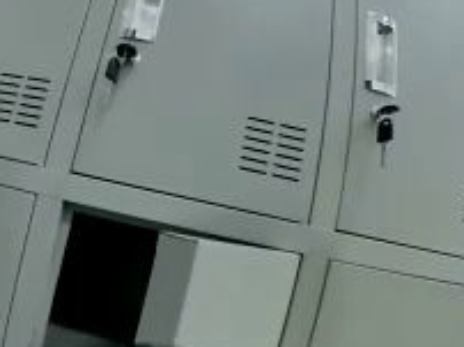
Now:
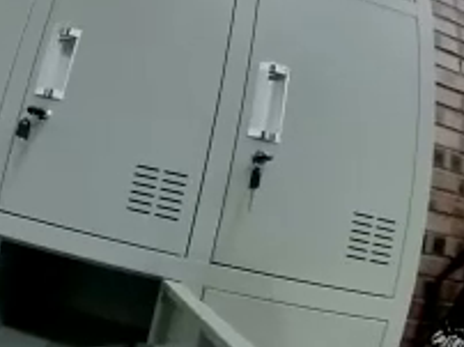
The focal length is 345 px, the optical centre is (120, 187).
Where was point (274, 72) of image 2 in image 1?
[382, 25]
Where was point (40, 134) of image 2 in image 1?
[127, 81]
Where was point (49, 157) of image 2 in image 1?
[139, 108]
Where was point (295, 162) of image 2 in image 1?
[411, 119]
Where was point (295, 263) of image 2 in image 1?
[417, 230]
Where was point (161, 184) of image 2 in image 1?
[278, 140]
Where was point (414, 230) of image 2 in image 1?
out of view
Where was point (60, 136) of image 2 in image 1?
[151, 85]
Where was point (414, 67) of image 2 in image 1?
out of view
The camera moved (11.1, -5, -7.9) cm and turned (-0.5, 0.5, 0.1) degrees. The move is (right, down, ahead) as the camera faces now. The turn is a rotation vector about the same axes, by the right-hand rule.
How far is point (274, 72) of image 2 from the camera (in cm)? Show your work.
Same point in image 1: (382, 25)
Lens distortion: too large to triangulate
Depth by eye ≈ 42.3 cm
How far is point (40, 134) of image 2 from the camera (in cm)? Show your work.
Same point in image 1: (127, 81)
Lens distortion: small
With the camera's turn undone = (127, 81) rotated by (0.5, -0.5, -0.1) degrees = (124, 78)
Shift in x = 124 - 40 = 84 px
Pixels from centre = 124 - 120 = 4 px
Depth = (focal length × move right - pixels from centre × move ahead) / shift = (345 × 11.1 - 4 × (-7.9)) / 84 = (3829.5 - (-31.6)) / 84 = 3861.1 / 84 = 46.0 cm
